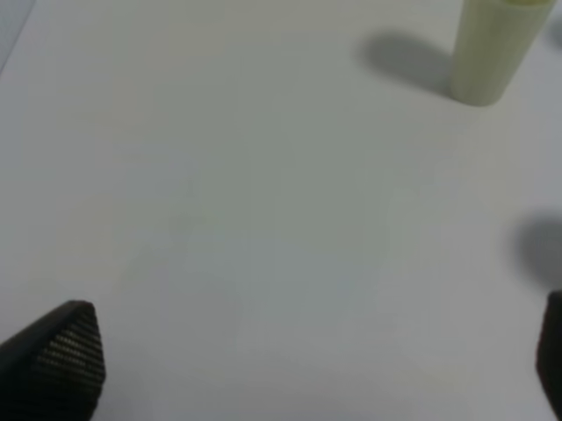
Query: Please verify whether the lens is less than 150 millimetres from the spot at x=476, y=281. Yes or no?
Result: no
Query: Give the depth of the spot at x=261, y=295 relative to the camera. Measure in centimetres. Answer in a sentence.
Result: Relative to the camera, the spot at x=261, y=295 sits at a depth of 35.2 centimetres.
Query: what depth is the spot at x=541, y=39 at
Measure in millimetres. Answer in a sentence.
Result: The distance from the camera to the spot at x=541, y=39 is 515 millimetres.
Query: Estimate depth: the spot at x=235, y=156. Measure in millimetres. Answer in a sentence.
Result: The camera is separated from the spot at x=235, y=156 by 432 millimetres.
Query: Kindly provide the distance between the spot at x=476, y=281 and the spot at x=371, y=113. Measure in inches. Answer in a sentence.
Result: The direct distance between the spot at x=476, y=281 and the spot at x=371, y=113 works out to 6.9 inches.
